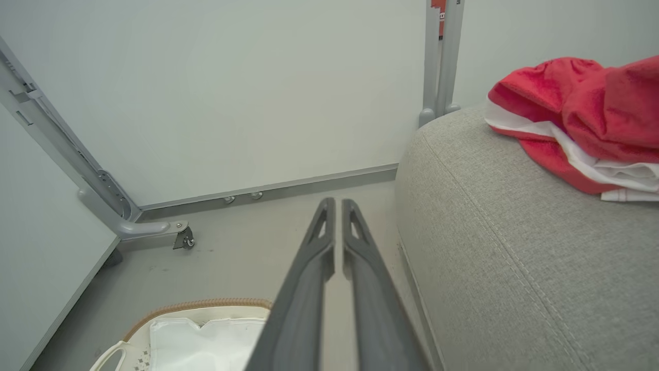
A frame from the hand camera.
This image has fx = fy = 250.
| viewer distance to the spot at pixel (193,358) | 0.447 m |
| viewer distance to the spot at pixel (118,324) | 0.600 m |
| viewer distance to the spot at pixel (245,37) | 0.557 m |
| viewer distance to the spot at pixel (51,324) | 0.524 m |
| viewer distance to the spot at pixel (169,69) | 0.589 m |
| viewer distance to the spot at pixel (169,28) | 0.535 m |
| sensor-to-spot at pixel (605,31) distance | 0.562 m |
